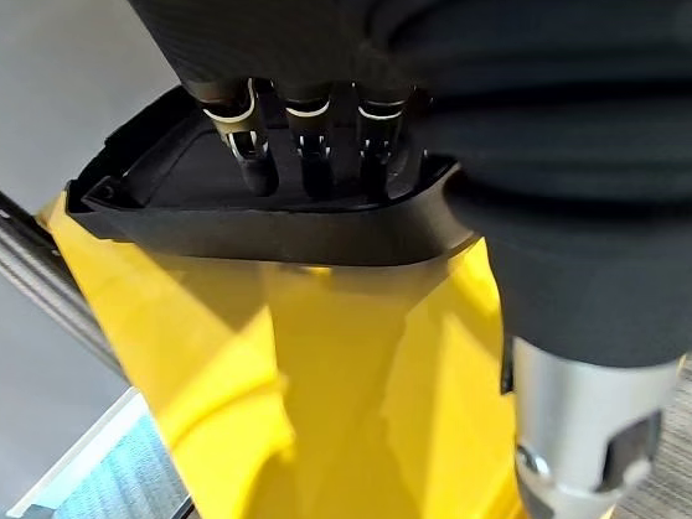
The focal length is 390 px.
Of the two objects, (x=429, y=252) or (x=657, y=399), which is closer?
(x=657, y=399)

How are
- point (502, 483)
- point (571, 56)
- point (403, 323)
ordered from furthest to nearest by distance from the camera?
point (403, 323)
point (502, 483)
point (571, 56)

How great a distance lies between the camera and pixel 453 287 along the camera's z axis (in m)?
0.163

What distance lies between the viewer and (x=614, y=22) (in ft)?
0.141

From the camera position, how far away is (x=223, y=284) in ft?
0.663

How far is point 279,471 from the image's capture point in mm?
134

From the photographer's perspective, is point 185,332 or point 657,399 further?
point 185,332

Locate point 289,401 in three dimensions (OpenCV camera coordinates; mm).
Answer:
(-22, 57, 151)

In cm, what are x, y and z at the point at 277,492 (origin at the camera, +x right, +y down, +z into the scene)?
(-2.4, 7.9, 12.9)

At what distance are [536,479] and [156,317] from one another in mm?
188

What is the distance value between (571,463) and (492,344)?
0.085 meters

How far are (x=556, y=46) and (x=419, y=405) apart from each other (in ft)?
0.397

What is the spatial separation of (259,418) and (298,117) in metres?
0.112

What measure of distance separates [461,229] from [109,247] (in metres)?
0.242

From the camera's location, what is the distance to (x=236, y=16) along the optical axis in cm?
6.4

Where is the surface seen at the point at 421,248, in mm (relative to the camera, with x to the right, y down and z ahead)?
(28, -4, 147)

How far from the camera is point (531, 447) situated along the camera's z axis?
68 millimetres

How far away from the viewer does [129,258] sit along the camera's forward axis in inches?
9.85

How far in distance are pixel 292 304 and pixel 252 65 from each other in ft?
0.394

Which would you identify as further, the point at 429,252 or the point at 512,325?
the point at 429,252

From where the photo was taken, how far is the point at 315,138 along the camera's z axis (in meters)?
0.145

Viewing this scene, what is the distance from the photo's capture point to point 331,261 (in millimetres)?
170

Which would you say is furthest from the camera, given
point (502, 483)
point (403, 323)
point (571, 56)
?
point (403, 323)
